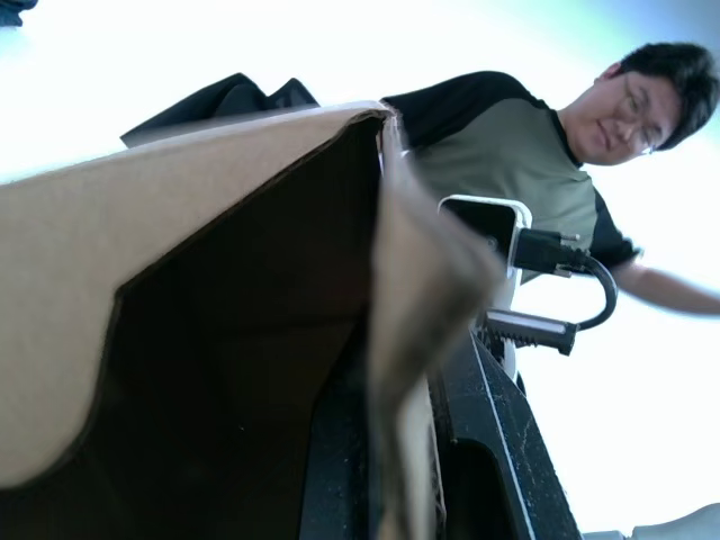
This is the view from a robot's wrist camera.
**Question:** Depth of the person at <529, 158> from the viewer? Answer in mm. Roughly is fine.
**Answer:** About 930 millimeters.

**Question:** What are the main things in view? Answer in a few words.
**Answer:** A cardboard box, a person, a black cable, and black gripper parts.

**Question:** Tell me the distance from the viewpoint to point <696, 53>. Answer in mm. Roughly is fine.
**Answer:** About 838 millimeters.

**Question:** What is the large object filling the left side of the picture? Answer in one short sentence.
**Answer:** It is an open brown cardboard box.

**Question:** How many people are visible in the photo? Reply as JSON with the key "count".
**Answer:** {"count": 1}

**Question:** Straight-line distance, the person at <529, 158> to point <696, 53>? Answer in mm. Roughly is fine.
**Answer:** About 351 millimeters.

**Question:** Which one is closer up, point <474, 343> or point <703, 297>?
**Answer:** Point <474, 343>.

